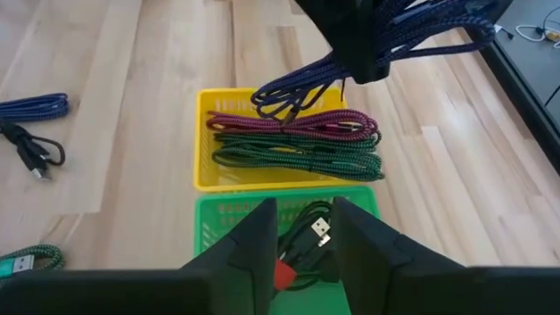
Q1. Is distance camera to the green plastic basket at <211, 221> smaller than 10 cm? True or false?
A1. False

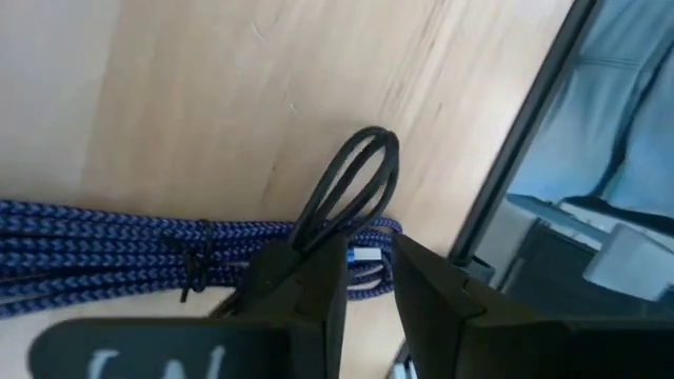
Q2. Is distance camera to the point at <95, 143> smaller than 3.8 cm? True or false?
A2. False

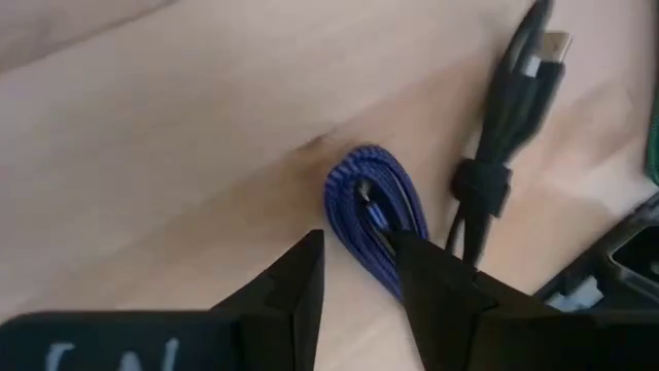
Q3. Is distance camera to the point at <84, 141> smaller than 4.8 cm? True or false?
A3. False

